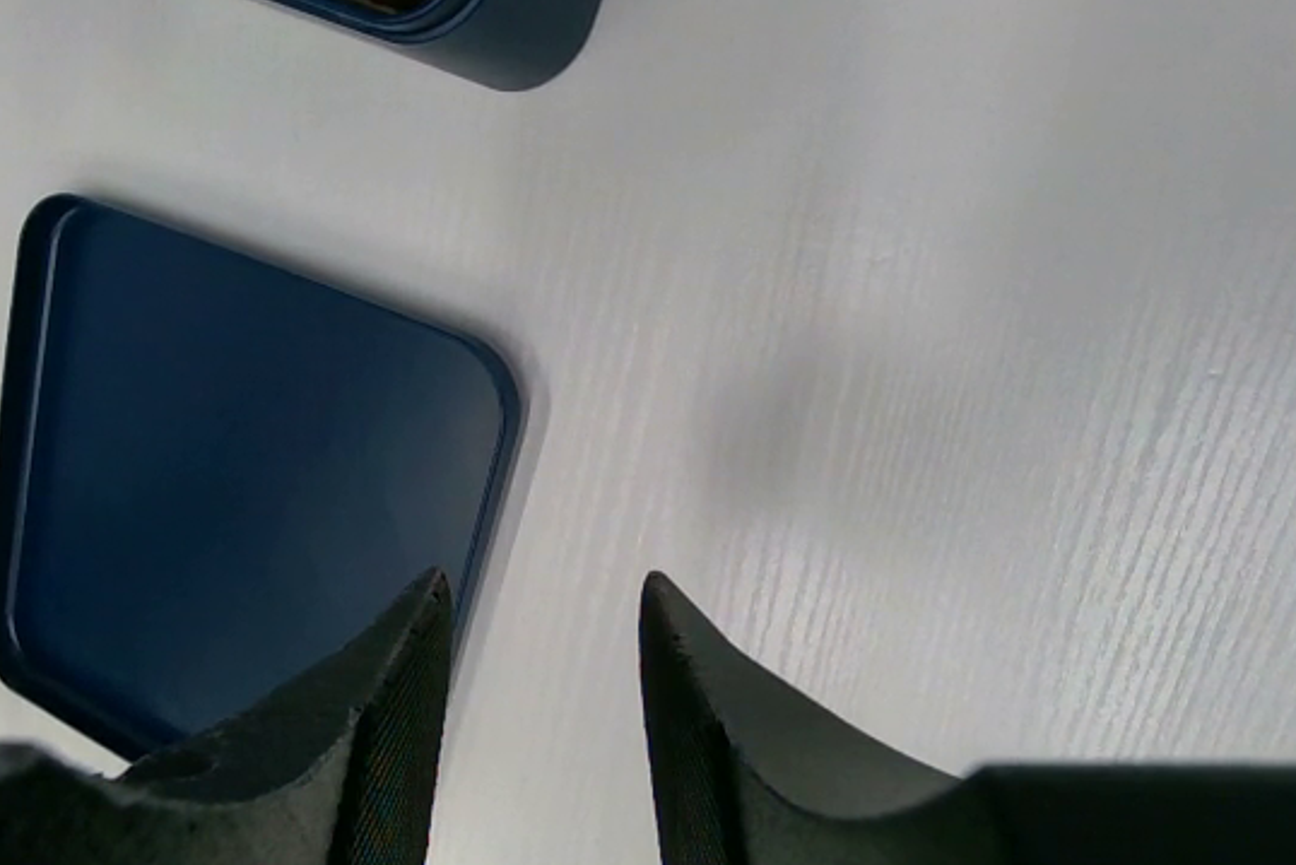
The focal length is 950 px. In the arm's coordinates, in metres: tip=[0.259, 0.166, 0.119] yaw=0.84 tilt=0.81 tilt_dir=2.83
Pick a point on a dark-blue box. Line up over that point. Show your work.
Dark-blue box: at (504, 20)
Spot straight below the gripper: (709, 491)
Error right in the picture ≈ -0.036 m
Error up in the picture ≈ 0.107 m
Picture right, in the arm's axes = (cos(yaw), sin(yaw)) = (cos(0.84), sin(0.84)) = (0.667, 0.745)
Picture up, in the arm's axes = (-sin(yaw), cos(yaw)) = (-0.745, 0.667)
Move = error right * picture right + error up * picture up = -0.036 * (0.667, 0.745) + 0.107 * (-0.745, 0.667) = (-0.104, 0.045) m
Target = tip + move = (0.259, 0.166) + (-0.104, 0.045) = (0.155, 0.211) m
Distance to move = sqrt((-0.104)^2 + 0.045^2) = 0.113 m
Lined up to begin with (within 0.02 m)? 0.113 >= 0.02, so no
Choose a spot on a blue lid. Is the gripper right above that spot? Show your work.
Blue lid: at (244, 446)
Spot straight below the gripper: (709, 491)
Error right in the picture ≈ -0.150 m
Error up in the picture ≈ 0.004 m
Picture right, in the arm's axes = (cos(yaw), sin(yaw)) = (cos(0.84), sin(0.84)) = (0.667, 0.745)
Picture up, in the arm's axes = (-sin(yaw), cos(yaw)) = (-0.745, 0.667)
Move = error right * picture right + error up * picture up = -0.150 * (0.667, 0.745) + 0.004 * (-0.745, 0.667) = (-0.103, -0.109) m
Target = tip + move = (0.259, 0.166) + (-0.103, -0.109) = (0.156, 0.057) m
Distance to move = sqrt((-0.103)^2 + (-0.109)^2) = 0.150 m
Lined up (within 0.02 m)? 0.150 >= 0.02, so no
